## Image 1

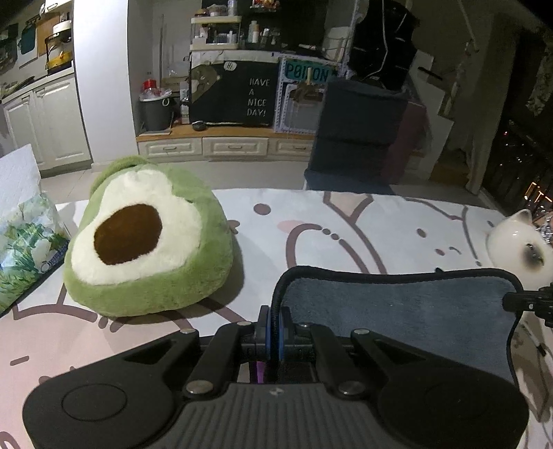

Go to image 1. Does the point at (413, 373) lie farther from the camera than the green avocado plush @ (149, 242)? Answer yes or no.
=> No.
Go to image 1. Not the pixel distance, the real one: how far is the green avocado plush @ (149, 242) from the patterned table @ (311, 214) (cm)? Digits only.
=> 23.2
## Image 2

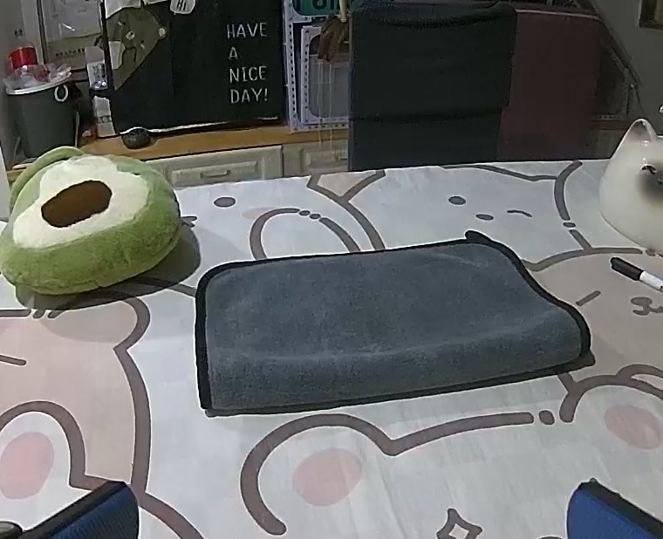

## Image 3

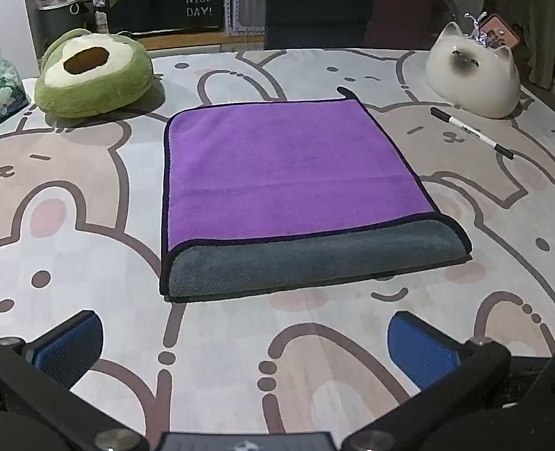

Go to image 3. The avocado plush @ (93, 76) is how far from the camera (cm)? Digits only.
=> 50.4
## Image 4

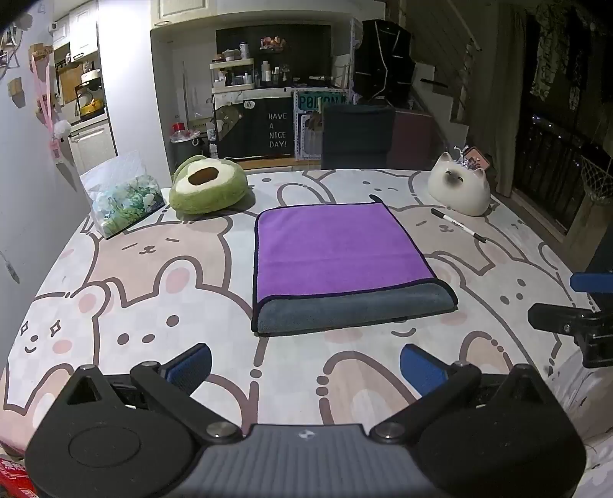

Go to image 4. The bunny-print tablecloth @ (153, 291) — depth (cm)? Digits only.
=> 41.4
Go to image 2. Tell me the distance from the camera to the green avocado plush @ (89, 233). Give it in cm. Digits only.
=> 52.5
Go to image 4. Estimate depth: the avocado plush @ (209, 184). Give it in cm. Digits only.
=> 52.7
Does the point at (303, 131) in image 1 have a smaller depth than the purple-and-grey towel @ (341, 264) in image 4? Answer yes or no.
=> No.
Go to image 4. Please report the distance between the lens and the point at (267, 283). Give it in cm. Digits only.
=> 42.2
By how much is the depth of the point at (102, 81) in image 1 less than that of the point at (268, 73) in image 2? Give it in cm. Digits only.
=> 103.7
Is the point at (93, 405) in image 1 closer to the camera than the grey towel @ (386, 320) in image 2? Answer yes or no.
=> Yes.
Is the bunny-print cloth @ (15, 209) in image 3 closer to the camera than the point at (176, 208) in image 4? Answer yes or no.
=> Yes.
